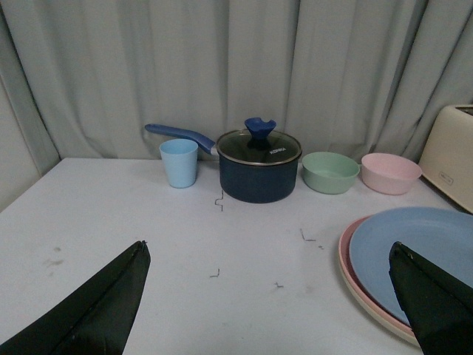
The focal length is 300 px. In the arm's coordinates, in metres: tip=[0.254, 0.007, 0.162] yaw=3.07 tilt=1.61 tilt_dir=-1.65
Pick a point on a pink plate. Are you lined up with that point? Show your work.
Pink plate: at (363, 299)
Where the gripper would land if lowered vertically: below the image
Gap right in the image ≈ 0.155 m
Gap up in the image ≈ 0.167 m
Image right, in the arm's axes = (cos(yaw), sin(yaw)) = (cos(3.07), sin(3.07)) = (-0.997, 0.072)
Image up, in the arm's axes = (-sin(yaw), cos(yaw)) = (-0.072, -0.997)
Move = gap right × image right + gap up × image up = 0.155 × (-0.997, 0.072) + 0.167 × (-0.072, -0.997) = (-0.167, -0.155) m
Target = tip + move = (0.254, 0.007) + (-0.167, -0.155) = (0.087, -0.148) m
Length of the move = √((-0.167)² + (-0.155)²) = 0.228 m
Lined up (within 0.02 m)? 0.228 ≥ 0.02, so no
